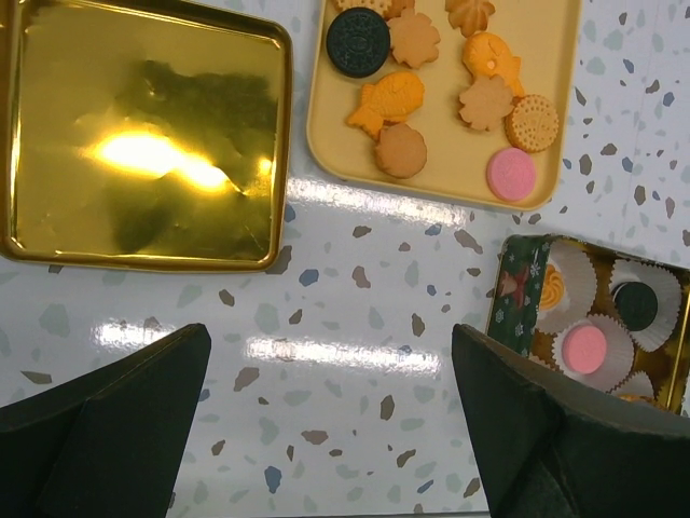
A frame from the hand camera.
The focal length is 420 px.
Straight-line distance, gripper fingertips to the tray near [140, 130]? 8.6 inches, roughly.
